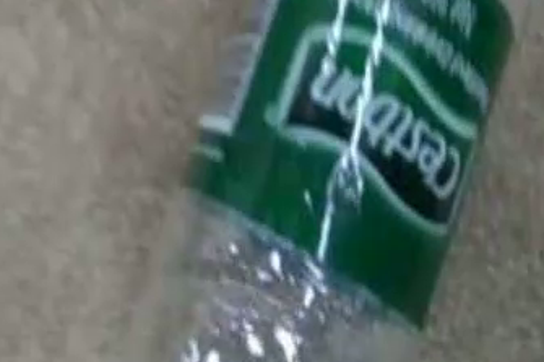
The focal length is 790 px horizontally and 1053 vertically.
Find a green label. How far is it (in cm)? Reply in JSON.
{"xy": [340, 137], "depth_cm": 16.9}
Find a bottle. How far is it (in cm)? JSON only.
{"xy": [286, 312], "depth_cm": 17.1}
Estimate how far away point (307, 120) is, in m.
0.17
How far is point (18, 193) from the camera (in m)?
0.24
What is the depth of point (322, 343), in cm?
17.2
